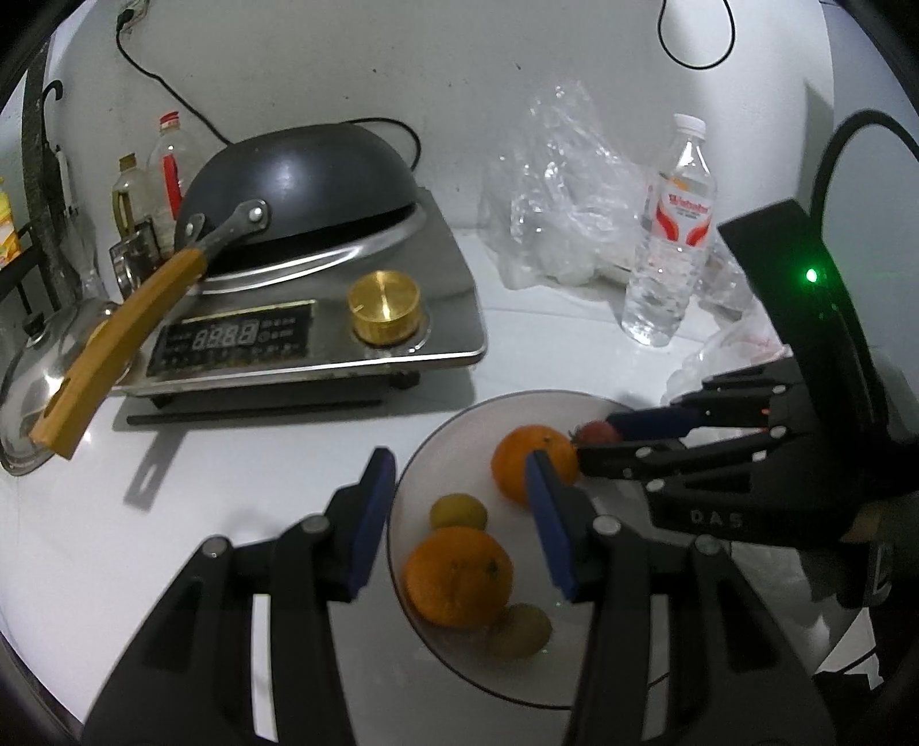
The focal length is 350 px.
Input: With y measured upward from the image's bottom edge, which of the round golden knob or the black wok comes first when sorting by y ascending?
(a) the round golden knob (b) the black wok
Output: a
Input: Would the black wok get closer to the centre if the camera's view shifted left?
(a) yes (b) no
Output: a
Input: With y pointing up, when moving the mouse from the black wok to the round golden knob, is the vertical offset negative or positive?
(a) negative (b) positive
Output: a
